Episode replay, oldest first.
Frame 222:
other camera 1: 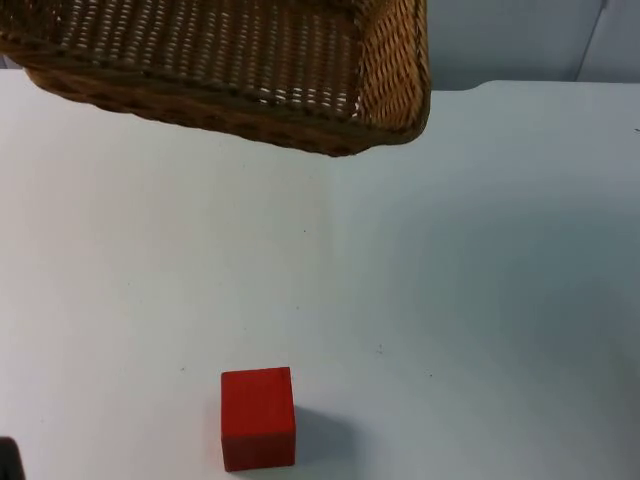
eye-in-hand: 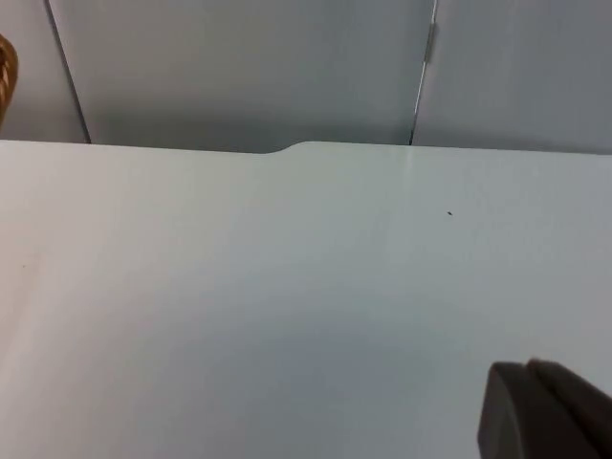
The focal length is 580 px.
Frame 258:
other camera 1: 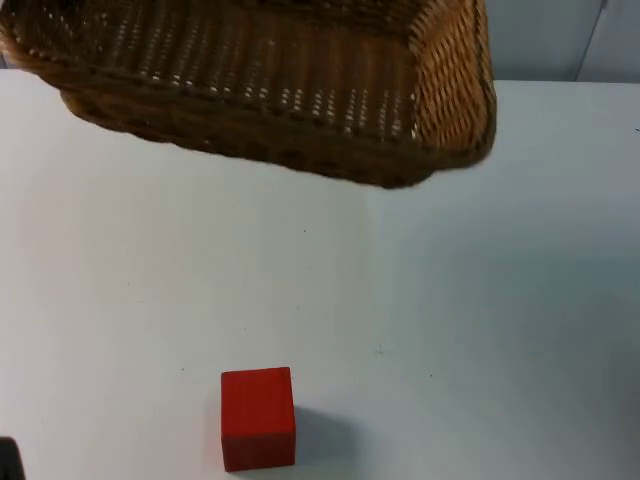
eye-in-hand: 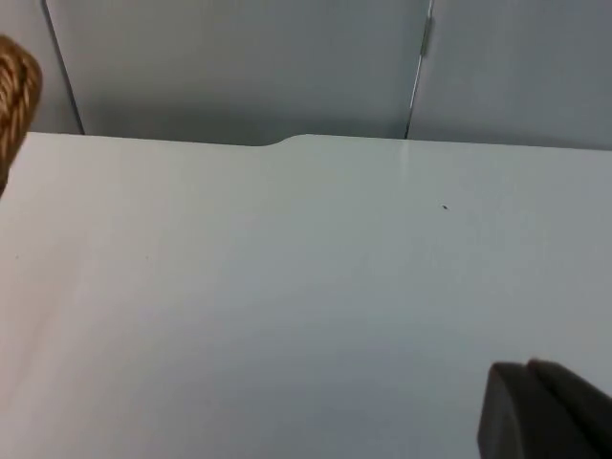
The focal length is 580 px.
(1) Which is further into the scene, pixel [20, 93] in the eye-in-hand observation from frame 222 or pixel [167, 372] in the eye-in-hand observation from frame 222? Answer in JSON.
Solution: {"estimate": "pixel [20, 93] in the eye-in-hand observation from frame 222"}
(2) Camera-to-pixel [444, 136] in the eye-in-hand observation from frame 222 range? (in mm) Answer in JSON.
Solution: {"estimate_mm": 701}
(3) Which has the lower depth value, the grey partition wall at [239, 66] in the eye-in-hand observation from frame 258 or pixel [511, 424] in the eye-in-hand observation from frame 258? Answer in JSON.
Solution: {"estimate": "pixel [511, 424] in the eye-in-hand observation from frame 258"}
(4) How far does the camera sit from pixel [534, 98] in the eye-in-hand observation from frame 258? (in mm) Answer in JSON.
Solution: {"estimate_mm": 661}
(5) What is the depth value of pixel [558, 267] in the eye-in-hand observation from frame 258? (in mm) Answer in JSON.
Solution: {"estimate_mm": 540}
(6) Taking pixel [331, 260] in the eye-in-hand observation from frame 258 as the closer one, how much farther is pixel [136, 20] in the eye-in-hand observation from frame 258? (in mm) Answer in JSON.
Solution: {"estimate_mm": 101}
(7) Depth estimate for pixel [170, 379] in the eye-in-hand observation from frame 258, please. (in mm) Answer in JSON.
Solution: {"estimate_mm": 449}
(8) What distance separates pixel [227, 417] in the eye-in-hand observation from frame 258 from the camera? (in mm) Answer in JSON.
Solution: {"estimate_mm": 428}
